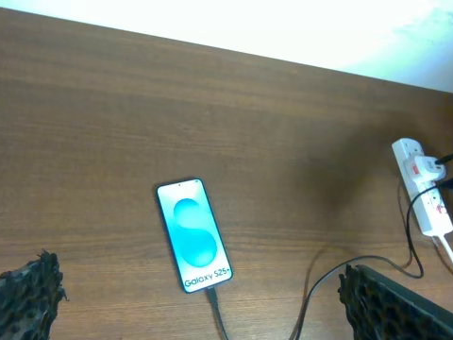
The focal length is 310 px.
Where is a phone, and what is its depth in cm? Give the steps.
Pixel: (191, 226)
Opposite edges: (179, 182), (209, 286)
Span in the image = √((209 − 179)² + (286 − 182)²) = 108 px
Actual span ≈ 15.8 cm
Distance from the camera = focal length × actual span ÷ span in the image = 310 × 15.8 ÷ 108 = 45.4 cm
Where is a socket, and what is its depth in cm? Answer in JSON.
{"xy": [429, 211], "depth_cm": 59.2}
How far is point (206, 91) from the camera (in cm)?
57.7
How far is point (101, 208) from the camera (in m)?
0.43
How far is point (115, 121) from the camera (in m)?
0.49
